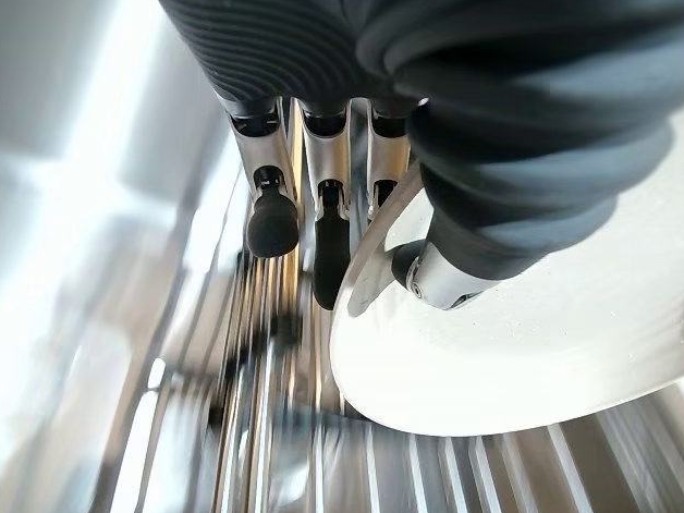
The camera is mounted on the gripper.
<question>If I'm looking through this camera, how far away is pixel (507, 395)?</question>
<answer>0.217 metres</answer>
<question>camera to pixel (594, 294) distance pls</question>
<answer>0.182 metres</answer>
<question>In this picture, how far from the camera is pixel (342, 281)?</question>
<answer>0.129 metres</answer>
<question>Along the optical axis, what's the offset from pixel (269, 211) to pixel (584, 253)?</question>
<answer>0.039 metres</answer>
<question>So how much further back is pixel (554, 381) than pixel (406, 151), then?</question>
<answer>0.086 metres</answer>
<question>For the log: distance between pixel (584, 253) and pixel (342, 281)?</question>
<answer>0.123 metres</answer>
